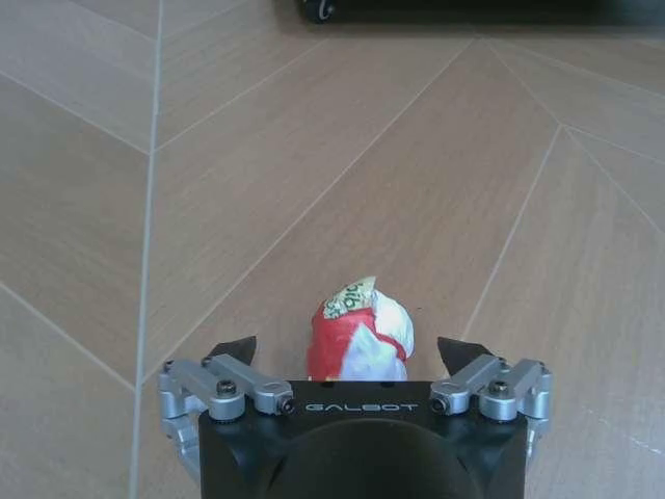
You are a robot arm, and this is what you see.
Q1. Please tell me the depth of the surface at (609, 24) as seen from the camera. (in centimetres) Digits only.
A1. 58.6

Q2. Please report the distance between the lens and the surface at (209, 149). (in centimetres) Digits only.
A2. 34.6

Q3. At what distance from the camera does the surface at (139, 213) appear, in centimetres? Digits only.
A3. 29.7

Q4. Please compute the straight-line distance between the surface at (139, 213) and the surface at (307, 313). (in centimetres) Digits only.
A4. 14.7

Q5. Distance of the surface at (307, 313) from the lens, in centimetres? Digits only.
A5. 26.0

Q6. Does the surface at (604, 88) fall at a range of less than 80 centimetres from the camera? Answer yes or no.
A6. yes

